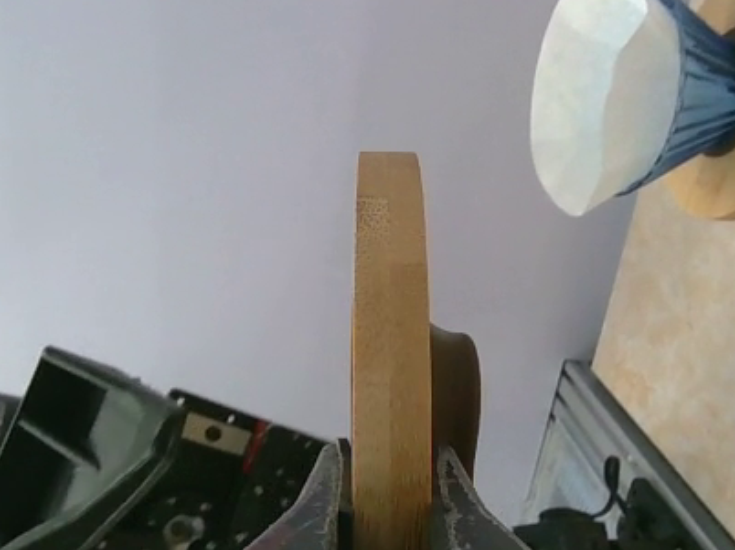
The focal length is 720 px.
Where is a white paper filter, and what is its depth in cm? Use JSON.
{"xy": [607, 64], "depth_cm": 28.8}
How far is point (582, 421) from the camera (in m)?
0.783
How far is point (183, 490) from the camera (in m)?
0.256
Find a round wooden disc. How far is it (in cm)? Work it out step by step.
Pixel: (392, 309)
Endpoints: (351, 427), (430, 427)
Size in pixels = 430 - 351 = 79 px
True size: about 1.2 cm
Depth = focal length * true size / size in pixels = 720 * 1.2 / 79 = 10.9 cm
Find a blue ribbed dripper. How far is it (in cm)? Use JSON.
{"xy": [721, 72], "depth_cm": 30.9}
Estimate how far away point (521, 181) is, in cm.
73.1
